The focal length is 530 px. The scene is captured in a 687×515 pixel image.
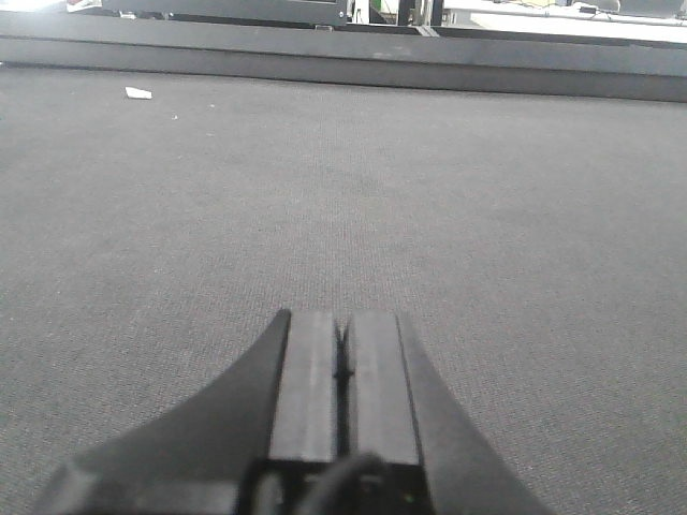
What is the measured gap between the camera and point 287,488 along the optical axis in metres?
0.069

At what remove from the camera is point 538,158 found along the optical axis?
616mm

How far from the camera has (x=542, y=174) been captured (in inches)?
22.48

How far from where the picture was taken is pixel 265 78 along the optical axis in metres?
0.867

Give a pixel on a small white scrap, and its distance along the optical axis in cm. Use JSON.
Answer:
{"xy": [137, 93], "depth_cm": 76.4}

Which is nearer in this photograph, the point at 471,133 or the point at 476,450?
the point at 476,450

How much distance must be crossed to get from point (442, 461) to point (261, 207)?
1.311ft

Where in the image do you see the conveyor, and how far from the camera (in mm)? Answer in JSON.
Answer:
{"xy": [483, 215], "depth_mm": 483}

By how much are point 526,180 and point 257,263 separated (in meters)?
0.323

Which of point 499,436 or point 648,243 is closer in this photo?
point 499,436

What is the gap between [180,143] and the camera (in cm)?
59.7

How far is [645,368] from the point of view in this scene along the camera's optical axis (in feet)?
1.018

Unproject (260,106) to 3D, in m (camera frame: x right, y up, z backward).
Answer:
(-0.099, 0.178, -0.745)

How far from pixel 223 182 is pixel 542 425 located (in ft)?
1.146

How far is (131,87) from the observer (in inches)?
31.18

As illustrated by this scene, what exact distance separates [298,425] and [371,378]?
18mm

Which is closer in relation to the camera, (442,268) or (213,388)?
(213,388)

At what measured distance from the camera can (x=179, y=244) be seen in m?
0.396

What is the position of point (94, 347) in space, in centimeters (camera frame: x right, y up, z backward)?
(-13.0, -6.3, -29.5)
